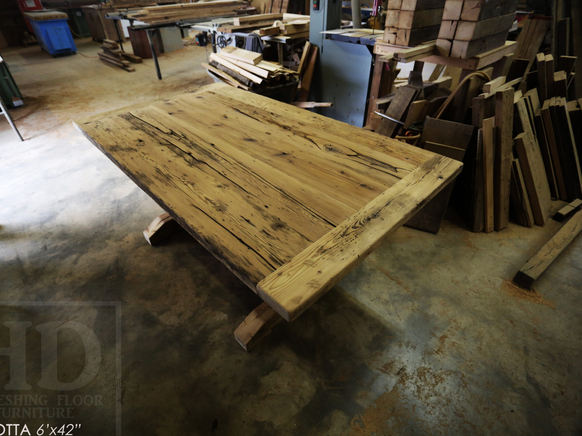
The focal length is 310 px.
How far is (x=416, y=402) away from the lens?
1534 mm

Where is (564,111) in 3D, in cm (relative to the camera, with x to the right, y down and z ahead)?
(229, -90, 271)

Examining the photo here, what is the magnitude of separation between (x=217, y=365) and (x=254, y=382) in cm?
22

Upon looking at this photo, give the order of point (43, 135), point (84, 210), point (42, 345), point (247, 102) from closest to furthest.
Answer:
1. point (42, 345)
2. point (247, 102)
3. point (84, 210)
4. point (43, 135)

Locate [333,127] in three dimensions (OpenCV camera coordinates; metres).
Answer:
(0.25, -0.53, 1.86)

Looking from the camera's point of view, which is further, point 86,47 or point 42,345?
point 86,47

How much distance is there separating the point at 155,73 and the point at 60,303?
568 centimetres

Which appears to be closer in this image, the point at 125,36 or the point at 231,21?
the point at 231,21

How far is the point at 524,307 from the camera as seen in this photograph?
1952mm

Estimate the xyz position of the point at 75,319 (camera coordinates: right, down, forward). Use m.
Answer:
(-1.32, 0.62, 1.88)

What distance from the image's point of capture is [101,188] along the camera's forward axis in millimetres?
3067

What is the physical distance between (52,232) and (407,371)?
281cm

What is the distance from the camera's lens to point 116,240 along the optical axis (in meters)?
2.47

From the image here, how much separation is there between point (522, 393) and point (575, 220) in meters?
1.60

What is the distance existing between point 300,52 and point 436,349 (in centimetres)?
395

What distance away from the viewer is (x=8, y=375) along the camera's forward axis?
63.3 inches

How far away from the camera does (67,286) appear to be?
209 cm

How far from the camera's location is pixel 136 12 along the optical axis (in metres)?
5.77

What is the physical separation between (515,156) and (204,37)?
18.2 ft

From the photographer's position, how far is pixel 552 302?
1984 millimetres

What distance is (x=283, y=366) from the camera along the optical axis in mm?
1670

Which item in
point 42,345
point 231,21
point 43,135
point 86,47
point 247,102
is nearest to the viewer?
point 42,345
